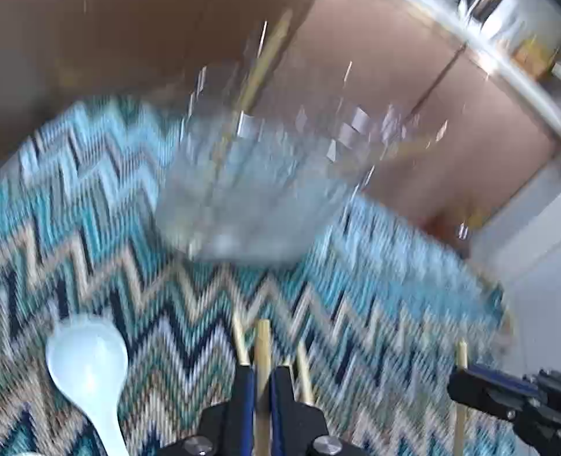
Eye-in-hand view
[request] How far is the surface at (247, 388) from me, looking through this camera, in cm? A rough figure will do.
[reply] 10 cm
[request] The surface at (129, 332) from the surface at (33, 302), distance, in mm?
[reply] 72 mm
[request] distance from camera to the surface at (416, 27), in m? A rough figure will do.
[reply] 0.89 m
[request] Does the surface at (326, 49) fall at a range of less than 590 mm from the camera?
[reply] no
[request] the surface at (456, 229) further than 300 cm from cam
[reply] no
